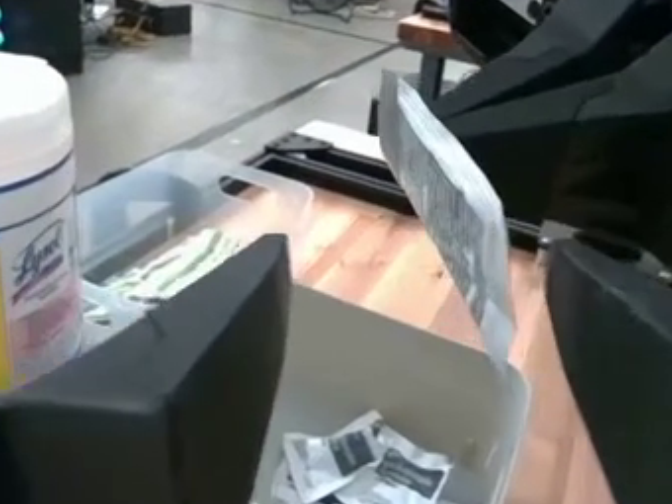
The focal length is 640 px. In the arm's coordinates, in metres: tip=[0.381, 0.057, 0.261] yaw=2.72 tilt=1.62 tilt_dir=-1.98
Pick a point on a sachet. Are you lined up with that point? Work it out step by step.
Sachet: pixel (449, 208)
Where the gripper would land if it went straight down: (428, 277)
Offset right in the picture ≈ 0.001 m
Offset up in the picture ≈ 0.002 m
Picture right, in the arm's axes = (cos(yaw), sin(yaw)) = (cos(2.72), sin(2.72)) = (-0.912, 0.409)
Picture up, in the arm's axes = (-sin(yaw), cos(yaw)) = (-0.409, -0.912)
Move = offset right × picture right + offset up × picture up = 0.001 × (-0.912, 0.409) + 0.002 × (-0.409, -0.912) = (-0.002, -0.001) m
New position = tip + move = (0.381, 0.057) + (-0.002, -0.001) = (0.379, 0.056) m
Distance to move = √((-0.002)² + (-0.001)²) = 0.002 m
Lined up (within 0.02 m)? 0.002 < 0.02, so yes
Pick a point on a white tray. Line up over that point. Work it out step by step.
White tray: pixel (386, 396)
Where the gripper would land if it went straight down: (428, 277)
Offset right in the picture ≈ 0.031 m (measured parallel to the ground, though from here the point appears left of the landing spot)
Offset up in the picture ≈ 0.227 m (measured parallel to the ground, though from here the point appears below the landing spot)
Picture right, in the arm's axes = (cos(yaw), sin(yaw)) = (cos(2.72), sin(2.72)) = (-0.912, 0.409)
Picture up, in the arm's axes = (-sin(yaw), cos(yaw)) = (-0.409, -0.912)
Move = offset right × picture right + offset up × picture up = 0.031 × (-0.912, 0.409) + 0.227 × (-0.409, -0.912) = (-0.121, -0.194) m
New position = tip + move = (0.381, 0.057) + (-0.121, -0.194) = (0.260, -0.137) m
Distance to move = √((-0.121)² + (-0.194)²) = 0.229 m
Lined up already (within 0.02 m)? 0.229 ≥ 0.02, so no
